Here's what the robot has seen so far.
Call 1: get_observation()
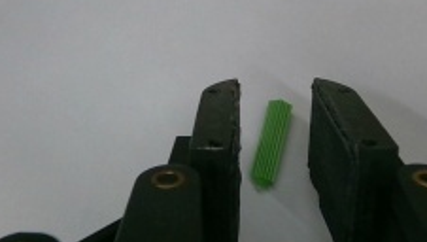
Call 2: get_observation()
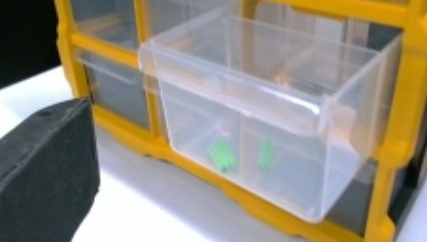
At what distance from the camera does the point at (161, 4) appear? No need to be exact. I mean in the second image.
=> Close to 36 cm.
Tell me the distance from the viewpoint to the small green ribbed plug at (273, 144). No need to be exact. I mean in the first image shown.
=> Approximately 12 cm.
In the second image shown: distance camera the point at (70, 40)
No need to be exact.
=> Estimated at 47 cm.
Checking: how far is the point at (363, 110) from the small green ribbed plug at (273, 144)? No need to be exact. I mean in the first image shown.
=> Approximately 4 cm.
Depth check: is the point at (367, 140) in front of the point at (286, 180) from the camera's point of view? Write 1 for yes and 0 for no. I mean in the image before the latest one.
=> 1
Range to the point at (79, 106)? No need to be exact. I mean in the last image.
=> About 9 cm.
